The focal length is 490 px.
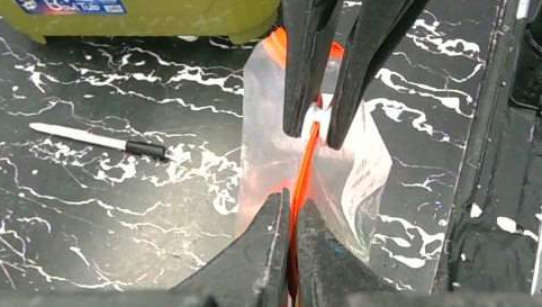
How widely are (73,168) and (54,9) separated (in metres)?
0.17

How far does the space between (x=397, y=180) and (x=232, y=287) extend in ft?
1.31

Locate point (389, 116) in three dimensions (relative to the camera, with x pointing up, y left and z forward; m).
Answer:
(0.038, -0.123, 0.495)

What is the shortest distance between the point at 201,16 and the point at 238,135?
0.13 m

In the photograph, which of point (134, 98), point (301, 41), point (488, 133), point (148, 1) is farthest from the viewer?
point (134, 98)

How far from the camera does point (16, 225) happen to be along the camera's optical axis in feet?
1.60

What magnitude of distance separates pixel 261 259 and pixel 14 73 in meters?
0.59

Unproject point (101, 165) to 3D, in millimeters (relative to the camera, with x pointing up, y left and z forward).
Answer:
(-13, 173, 510)

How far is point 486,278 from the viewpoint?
1.335 feet

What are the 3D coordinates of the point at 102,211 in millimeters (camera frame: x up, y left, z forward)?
(-57, 163, 484)

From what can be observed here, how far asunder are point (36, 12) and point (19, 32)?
102 millimetres

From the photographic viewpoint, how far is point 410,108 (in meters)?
0.50

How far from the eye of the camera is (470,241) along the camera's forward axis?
0.42m

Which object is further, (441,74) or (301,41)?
(441,74)

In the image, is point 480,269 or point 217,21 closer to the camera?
point 480,269

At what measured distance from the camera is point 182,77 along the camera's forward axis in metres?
0.56

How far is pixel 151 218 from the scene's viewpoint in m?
0.47

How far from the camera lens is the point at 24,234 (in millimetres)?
483

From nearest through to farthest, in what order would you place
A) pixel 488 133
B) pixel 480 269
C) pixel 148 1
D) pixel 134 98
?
pixel 480 269 → pixel 488 133 → pixel 148 1 → pixel 134 98

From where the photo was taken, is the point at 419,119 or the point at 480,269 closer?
the point at 480,269

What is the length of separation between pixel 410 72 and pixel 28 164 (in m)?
0.42

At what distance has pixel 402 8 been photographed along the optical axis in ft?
0.49

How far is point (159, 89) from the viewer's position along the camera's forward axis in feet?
1.81
